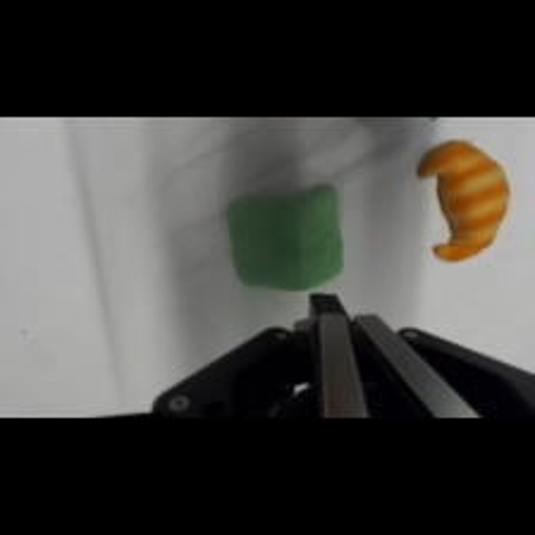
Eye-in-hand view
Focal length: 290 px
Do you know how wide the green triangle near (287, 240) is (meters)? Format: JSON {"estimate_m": 0.10}
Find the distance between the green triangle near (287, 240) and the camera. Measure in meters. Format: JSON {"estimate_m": 0.23}
